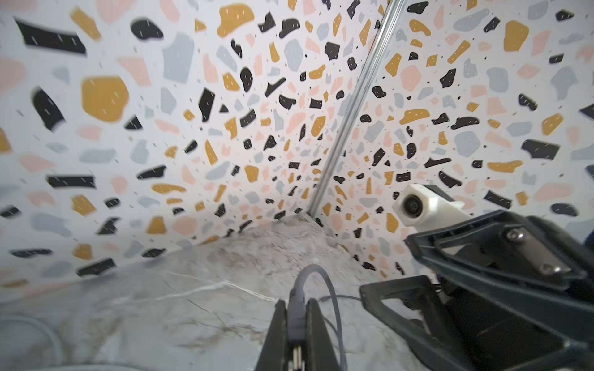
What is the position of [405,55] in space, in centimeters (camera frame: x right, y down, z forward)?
(32.3, -37.3, 60.1)

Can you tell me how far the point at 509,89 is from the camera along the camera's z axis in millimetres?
486

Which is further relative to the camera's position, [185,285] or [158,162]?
[185,285]

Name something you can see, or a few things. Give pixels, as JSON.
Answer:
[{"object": "cable", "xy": [313, 268]}]

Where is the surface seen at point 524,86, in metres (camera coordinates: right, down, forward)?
(0.522, -0.226, 0.471)

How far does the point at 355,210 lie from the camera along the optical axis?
0.763 metres

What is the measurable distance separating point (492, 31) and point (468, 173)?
1.026 feet

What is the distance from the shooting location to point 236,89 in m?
0.427

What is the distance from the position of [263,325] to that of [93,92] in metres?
0.475

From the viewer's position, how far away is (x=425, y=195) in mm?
182

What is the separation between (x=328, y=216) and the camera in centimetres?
84.2

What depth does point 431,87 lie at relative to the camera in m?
0.576

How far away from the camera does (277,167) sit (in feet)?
2.055

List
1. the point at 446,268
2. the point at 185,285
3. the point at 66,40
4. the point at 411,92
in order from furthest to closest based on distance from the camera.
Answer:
the point at 411,92
the point at 185,285
the point at 66,40
the point at 446,268

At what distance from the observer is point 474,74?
51.9 centimetres

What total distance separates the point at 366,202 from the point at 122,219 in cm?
67.4

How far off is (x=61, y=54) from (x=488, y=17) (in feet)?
2.670

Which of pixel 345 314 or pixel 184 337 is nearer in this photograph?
pixel 184 337
